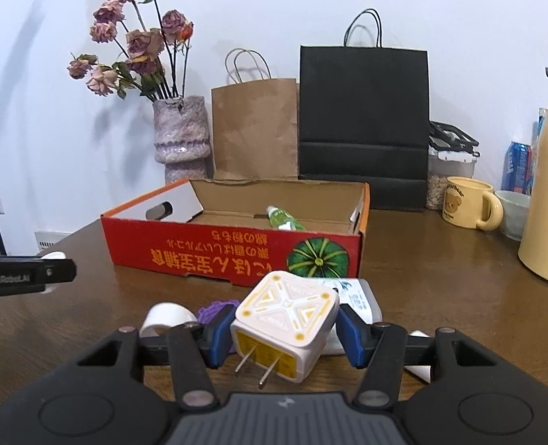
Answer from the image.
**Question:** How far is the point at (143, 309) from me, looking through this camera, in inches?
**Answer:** Somewhere near 11 in.

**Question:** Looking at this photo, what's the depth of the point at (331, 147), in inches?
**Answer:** Maybe 22 in.

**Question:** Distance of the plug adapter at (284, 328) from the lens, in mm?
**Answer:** Somewhere near 114 mm.

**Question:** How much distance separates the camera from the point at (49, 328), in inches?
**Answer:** 9 in, roughly.

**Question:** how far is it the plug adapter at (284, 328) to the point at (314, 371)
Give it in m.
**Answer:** 0.11 m or so.

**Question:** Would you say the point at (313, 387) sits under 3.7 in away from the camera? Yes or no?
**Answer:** no

